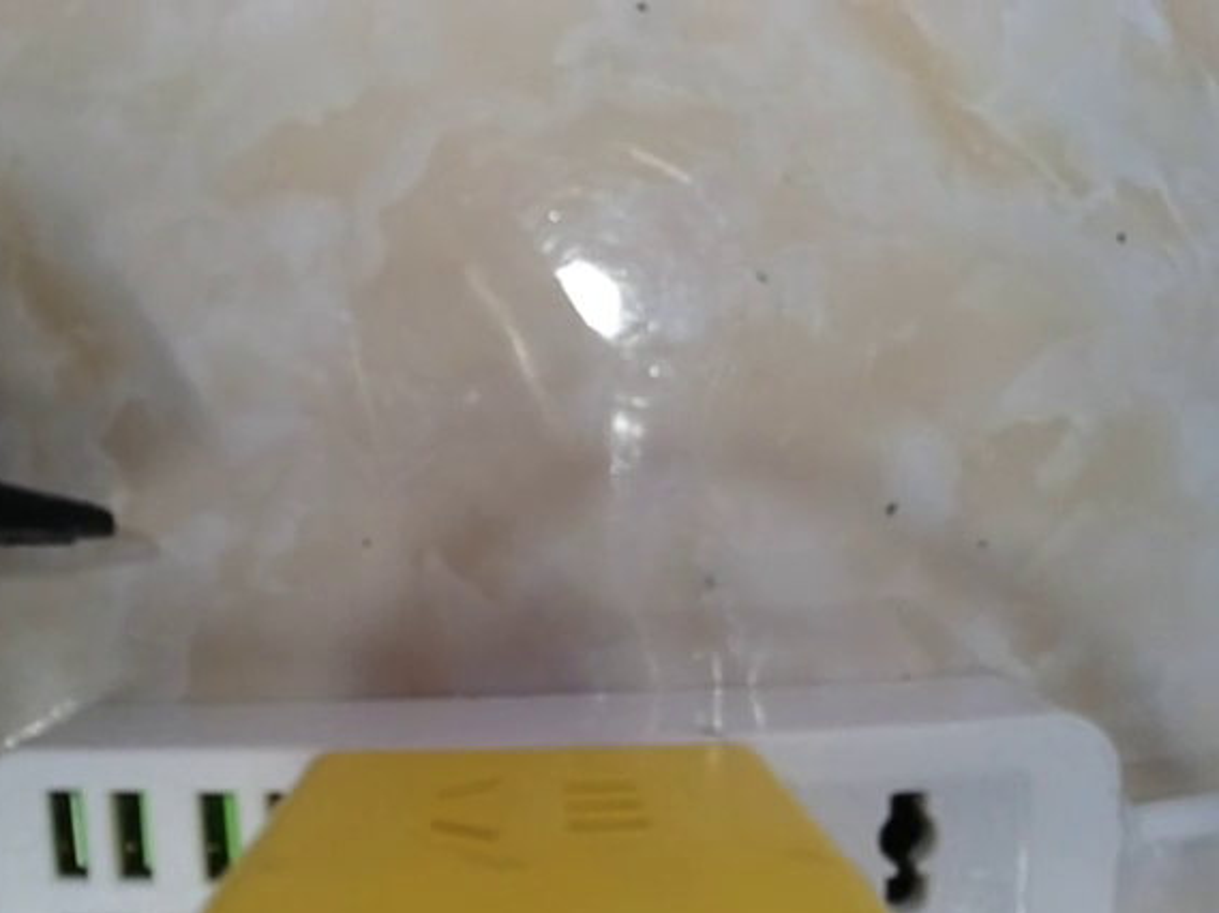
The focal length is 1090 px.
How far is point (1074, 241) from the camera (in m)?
0.166
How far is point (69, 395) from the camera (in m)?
0.168
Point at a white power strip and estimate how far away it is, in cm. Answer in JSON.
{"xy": [1007, 781], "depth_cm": 13.8}
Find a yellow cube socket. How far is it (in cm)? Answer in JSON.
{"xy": [635, 888], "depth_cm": 9.3}
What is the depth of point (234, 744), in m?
0.142
